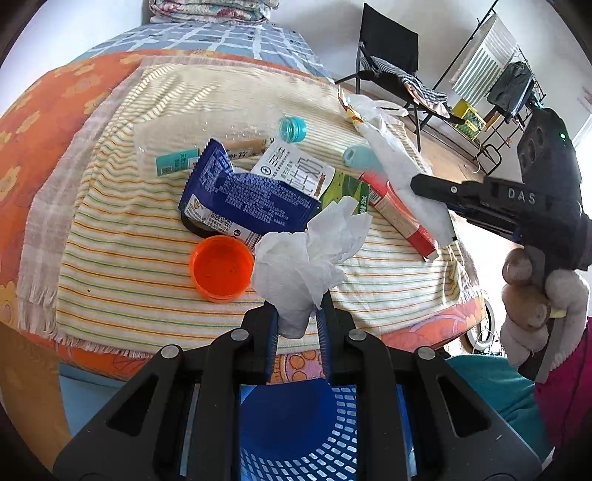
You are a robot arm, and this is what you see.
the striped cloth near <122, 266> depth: 14 centimetres
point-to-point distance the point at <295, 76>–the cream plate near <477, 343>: not in frame
